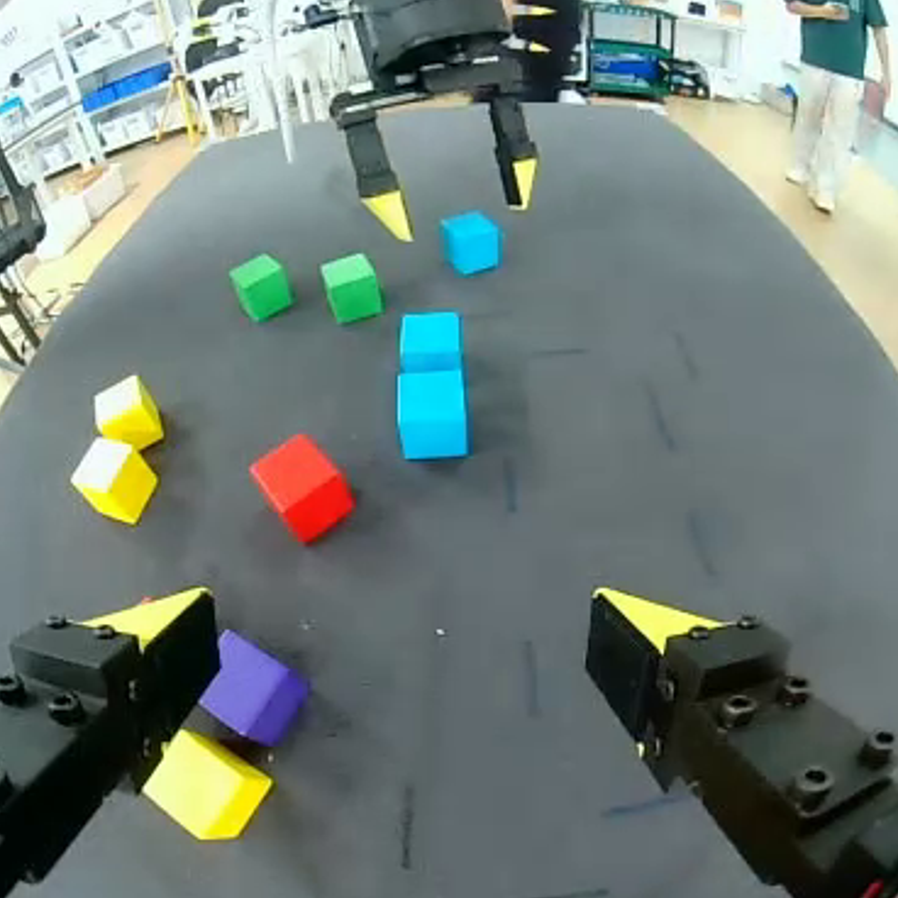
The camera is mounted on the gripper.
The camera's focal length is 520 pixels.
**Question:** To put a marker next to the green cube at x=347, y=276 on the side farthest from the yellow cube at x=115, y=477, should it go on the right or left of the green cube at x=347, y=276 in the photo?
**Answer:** Right

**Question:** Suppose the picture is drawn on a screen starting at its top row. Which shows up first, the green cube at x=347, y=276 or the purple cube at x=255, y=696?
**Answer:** The green cube

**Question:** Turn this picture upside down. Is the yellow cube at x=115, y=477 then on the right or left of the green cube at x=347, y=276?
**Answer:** Right

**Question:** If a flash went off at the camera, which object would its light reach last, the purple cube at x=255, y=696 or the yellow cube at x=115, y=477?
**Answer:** The yellow cube

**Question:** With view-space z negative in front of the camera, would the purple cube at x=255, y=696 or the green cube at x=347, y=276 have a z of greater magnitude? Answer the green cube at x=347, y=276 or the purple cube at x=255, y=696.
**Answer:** The green cube

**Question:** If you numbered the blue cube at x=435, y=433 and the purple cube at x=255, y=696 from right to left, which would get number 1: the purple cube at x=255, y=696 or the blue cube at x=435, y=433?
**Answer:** The blue cube

